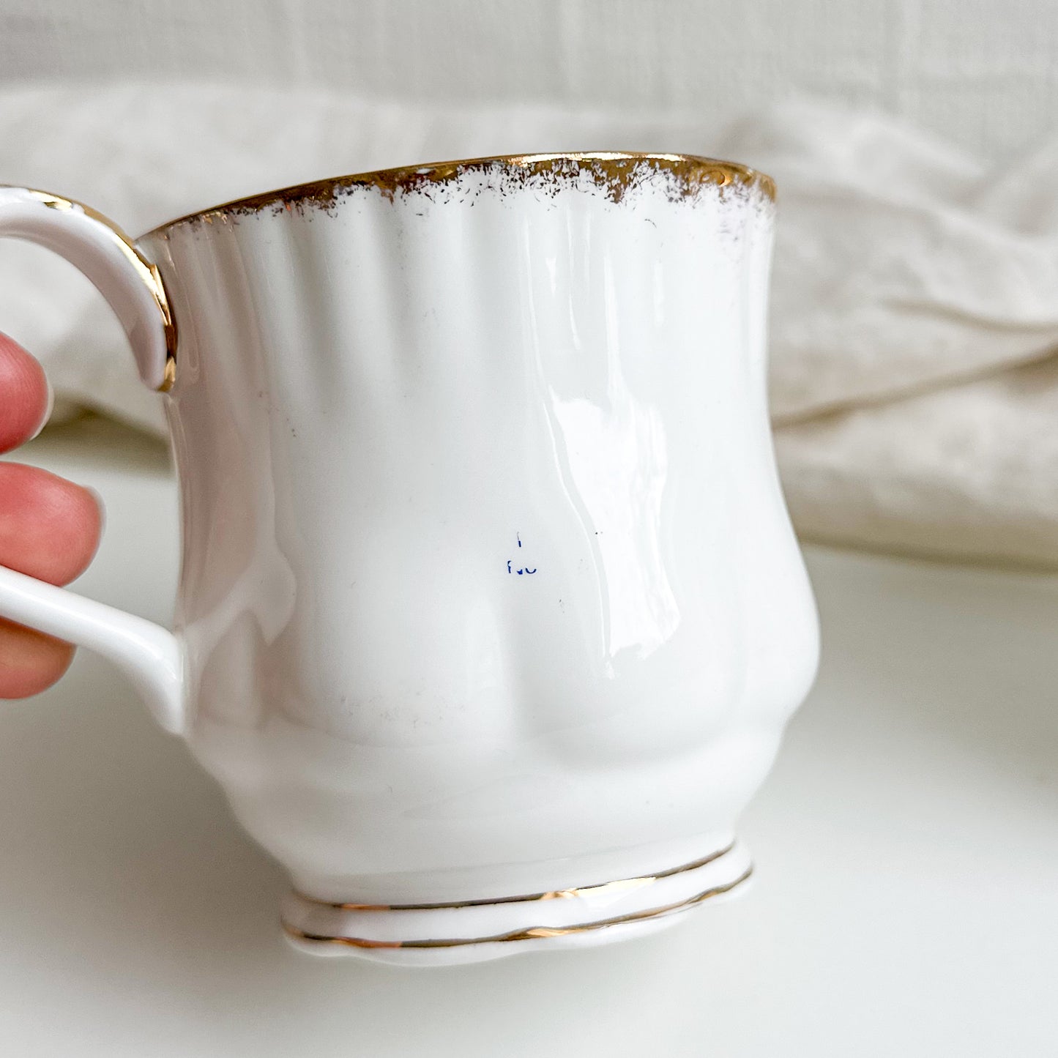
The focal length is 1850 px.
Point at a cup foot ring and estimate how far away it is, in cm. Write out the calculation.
Pixel: (514, 915)
Endpoints: (292, 941), (743, 887)
Span in the image = sqrt((743 - 292)**2 + (941 - 887)**2) = 454 px
Actual span ~ 5.7 cm
Depth = focal length * actual span / span in the image = 1850 * 5.7 / 454 = 23.2 cm
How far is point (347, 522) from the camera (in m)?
0.23
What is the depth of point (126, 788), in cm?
30.1
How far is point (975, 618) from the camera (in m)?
0.33
